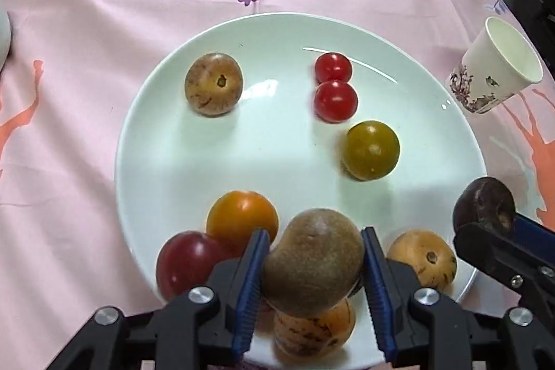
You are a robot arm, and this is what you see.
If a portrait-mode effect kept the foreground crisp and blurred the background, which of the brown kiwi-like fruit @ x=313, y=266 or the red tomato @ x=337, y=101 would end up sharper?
the brown kiwi-like fruit
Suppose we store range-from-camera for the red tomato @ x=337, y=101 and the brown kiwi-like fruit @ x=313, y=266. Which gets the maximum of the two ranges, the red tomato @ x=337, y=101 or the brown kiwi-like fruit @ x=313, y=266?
the red tomato
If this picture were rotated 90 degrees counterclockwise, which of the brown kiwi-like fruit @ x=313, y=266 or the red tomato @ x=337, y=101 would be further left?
the red tomato
